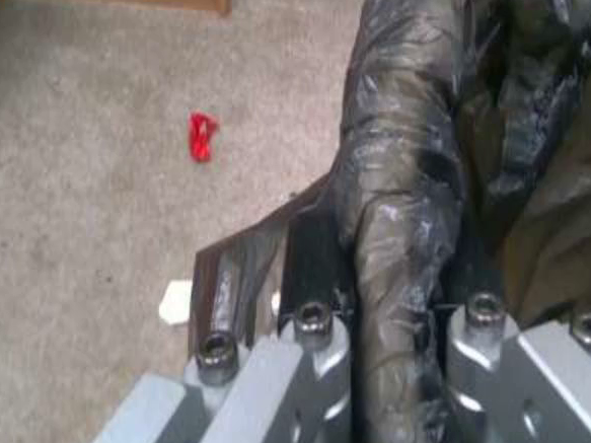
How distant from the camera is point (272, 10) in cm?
97.6

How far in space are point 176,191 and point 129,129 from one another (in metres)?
0.124

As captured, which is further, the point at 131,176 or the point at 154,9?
the point at 154,9

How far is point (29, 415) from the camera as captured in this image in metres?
0.566

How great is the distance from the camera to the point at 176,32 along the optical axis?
0.917 metres

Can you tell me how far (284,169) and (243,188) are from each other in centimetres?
6.8

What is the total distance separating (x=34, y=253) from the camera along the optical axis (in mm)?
661

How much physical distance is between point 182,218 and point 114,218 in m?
0.091

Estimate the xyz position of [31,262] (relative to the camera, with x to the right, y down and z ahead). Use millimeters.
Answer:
(-331, 38, 656)

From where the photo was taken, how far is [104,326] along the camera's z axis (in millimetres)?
622

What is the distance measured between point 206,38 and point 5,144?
350mm

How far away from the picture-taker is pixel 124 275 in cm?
65.8

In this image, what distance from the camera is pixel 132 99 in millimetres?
817

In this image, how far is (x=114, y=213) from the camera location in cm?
70.2

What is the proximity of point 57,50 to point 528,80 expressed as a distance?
862mm

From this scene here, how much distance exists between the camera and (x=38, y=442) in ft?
1.814

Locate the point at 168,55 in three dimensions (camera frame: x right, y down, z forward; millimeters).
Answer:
(-220, -220, 884)

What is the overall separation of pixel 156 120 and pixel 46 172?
0.547ft

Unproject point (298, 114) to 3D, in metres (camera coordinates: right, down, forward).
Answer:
(0.007, -0.135, 0.834)
